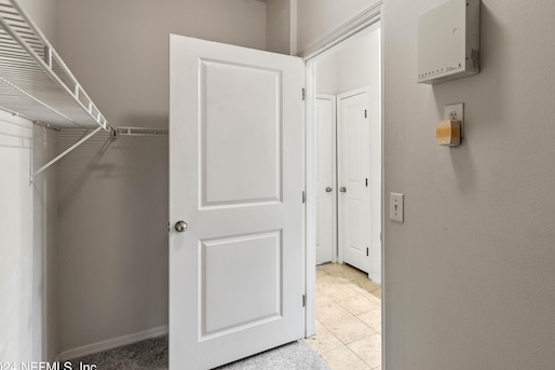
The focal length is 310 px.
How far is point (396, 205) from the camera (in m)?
1.303
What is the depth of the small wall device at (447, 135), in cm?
104.6
